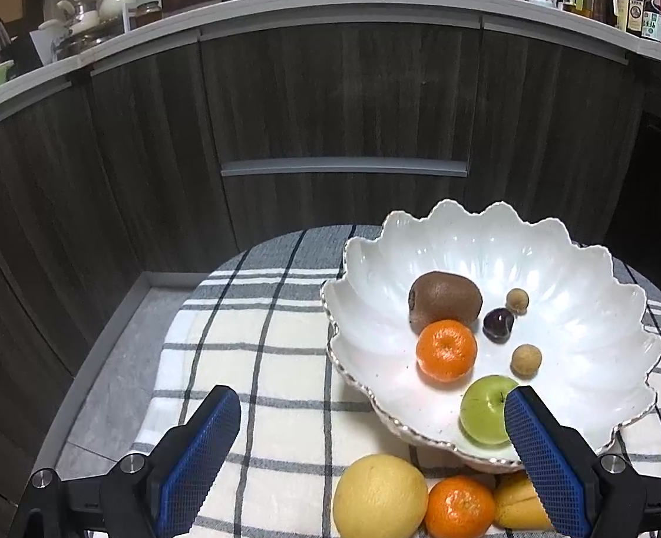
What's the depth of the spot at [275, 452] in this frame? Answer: 24.0 cm.
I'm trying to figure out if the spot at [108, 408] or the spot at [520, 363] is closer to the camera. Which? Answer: The spot at [520, 363].
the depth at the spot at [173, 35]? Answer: 63.8 cm.
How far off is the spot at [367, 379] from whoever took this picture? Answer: 25.3 cm.
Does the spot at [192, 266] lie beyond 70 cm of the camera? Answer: Yes.
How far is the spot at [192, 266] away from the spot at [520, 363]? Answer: 100.2 cm.
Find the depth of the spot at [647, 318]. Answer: 29.3 cm.
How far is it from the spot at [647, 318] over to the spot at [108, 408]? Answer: 114.0 cm.
